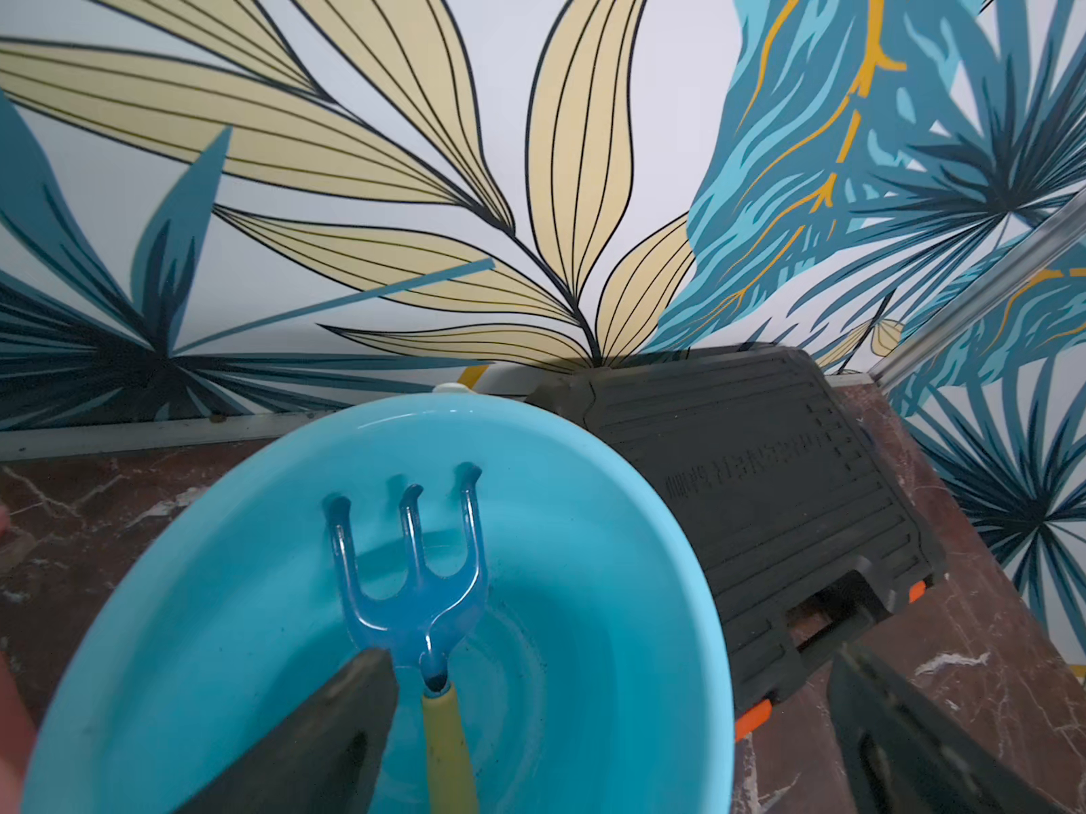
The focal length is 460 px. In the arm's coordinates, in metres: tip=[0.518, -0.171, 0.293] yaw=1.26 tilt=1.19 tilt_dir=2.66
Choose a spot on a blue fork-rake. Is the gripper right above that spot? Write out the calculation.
Blue fork-rake: pixel (413, 564)
Going straight down, the gripper lands at: (461, 750)
Offset right in the picture ≈ -0.046 m
Offset up in the picture ≈ 0.070 m
Picture right, in the arm's axes = (cos(yaw), sin(yaw)) = (cos(1.26), sin(1.26)) = (0.306, 0.952)
Picture up, in the arm's axes = (-sin(yaw), cos(yaw)) = (-0.952, 0.306)
Move = offset right * picture right + offset up * picture up = -0.046 * (0.306, 0.952) + 0.070 * (-0.952, 0.306) = (-0.081, -0.022) m
New position = tip + move = (0.518, -0.171) + (-0.081, -0.022) = (0.437, -0.193) m
Length of the move = sqrt((-0.081)^2 + (-0.022)^2) = 0.084 m
Lined up (within 0.02 m)? 0.084 >= 0.02, so no
